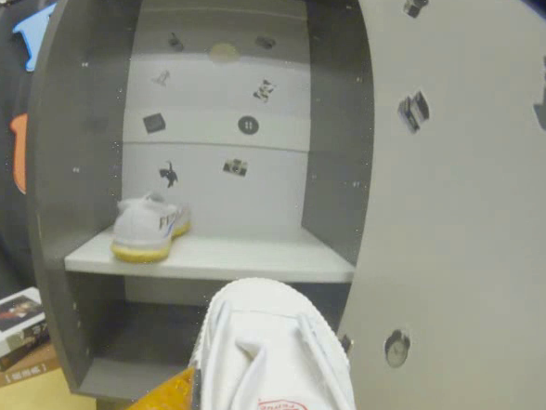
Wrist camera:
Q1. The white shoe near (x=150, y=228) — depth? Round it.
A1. It's roughly 29cm from the lens.

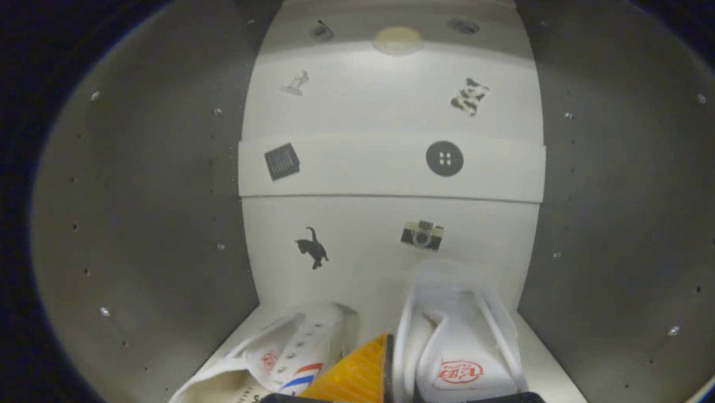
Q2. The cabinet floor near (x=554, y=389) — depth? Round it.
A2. It's roughly 10cm from the lens.

